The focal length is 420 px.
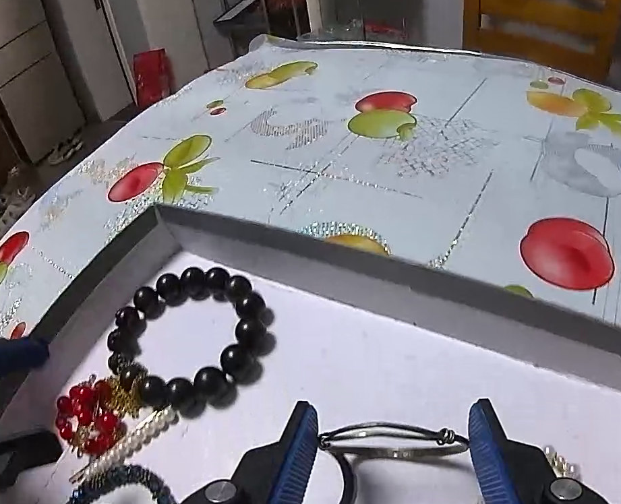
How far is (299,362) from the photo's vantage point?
175mm

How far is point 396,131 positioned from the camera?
1.017 feet

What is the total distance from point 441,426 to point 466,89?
322 millimetres

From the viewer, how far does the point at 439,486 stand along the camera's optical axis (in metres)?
0.124

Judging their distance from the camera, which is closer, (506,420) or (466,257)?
(506,420)

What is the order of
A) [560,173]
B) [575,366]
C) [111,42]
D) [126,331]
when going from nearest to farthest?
[575,366] < [126,331] < [560,173] < [111,42]

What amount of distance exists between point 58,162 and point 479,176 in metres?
3.111

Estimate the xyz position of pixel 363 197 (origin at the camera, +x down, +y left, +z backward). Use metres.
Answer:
(-0.034, -0.032, -0.255)

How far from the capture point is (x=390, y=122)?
12.68 inches

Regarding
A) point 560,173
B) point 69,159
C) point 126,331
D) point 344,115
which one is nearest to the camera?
point 126,331

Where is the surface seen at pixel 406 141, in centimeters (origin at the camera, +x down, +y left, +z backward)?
(-8.4, -6.9, -29.7)

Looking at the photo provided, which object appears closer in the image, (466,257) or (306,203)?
(466,257)

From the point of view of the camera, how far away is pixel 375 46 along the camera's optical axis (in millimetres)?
471

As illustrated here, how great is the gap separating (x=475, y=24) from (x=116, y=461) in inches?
45.17

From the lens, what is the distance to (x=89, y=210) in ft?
1.080

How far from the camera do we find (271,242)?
19.3 centimetres

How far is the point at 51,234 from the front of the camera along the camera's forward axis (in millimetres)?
321

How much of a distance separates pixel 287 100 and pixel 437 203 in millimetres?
221

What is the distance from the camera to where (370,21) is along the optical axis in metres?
1.226

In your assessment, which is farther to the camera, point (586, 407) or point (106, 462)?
point (106, 462)

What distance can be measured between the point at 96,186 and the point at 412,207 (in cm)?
29.4

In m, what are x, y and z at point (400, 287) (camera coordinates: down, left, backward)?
(0.014, -0.036, -0.164)

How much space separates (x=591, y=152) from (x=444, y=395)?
23.5 centimetres
